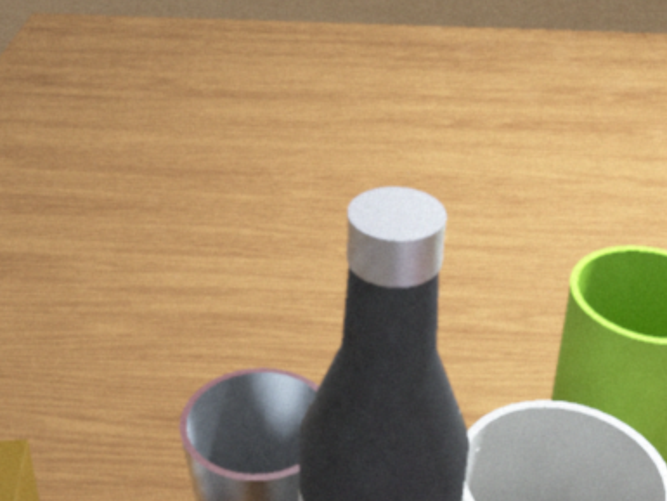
What is the distance between the camera and the mug at (655, 368), in centimeters? Answer in JSON.
=> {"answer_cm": 48.2}
Tell me how far into the scene the point at (335, 413) sits, measured from the camera. Give it in centimeters. Answer in JSON.
=> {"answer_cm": 34.7}
Guess how far the bottle at (382, 470) is from the lens. Give it in centimeters. Answer in JSON.
=> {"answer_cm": 34.4}
How far is the point at (12, 463) from the mug at (655, 368), in centimeters? Answer in JSON.
=> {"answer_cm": 29.7}
distance camera the point at (262, 188)
Give it in centimeters. Answer in JSON.
=> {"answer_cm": 76.9}
How far apart, point to point, are the point at (576, 432) and the point at (153, 451), in centimeters? Answer in JSON.
=> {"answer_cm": 22.0}
How far away does the point at (153, 451) sit from the point where this was shot, in centimeters? Answer in JSON.
=> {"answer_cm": 55.2}
Distance from camera to the point at (12, 463): does it exceed 20 centimetres? Answer in JSON.
=> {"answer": true}
